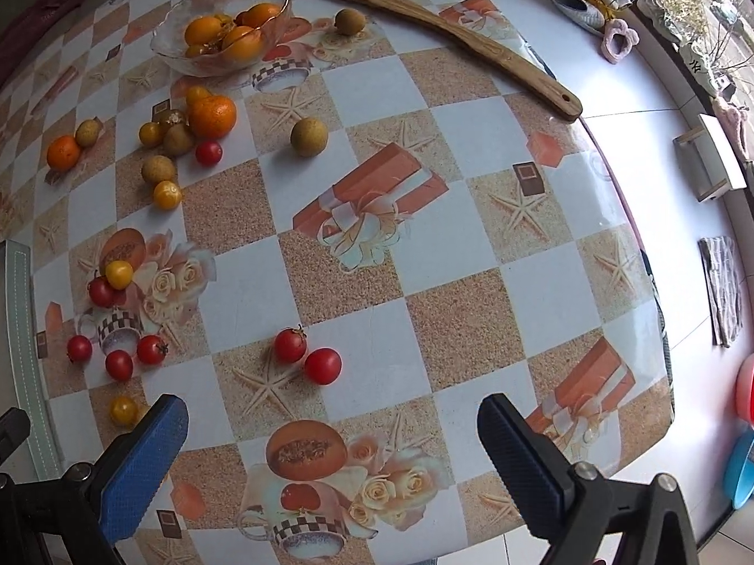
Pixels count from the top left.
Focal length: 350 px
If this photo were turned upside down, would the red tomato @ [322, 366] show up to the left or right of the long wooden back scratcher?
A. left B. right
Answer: B
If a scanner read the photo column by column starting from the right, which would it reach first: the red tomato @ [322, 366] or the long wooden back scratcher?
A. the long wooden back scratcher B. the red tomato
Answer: A
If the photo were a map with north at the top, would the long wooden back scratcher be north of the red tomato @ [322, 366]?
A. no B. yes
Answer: B
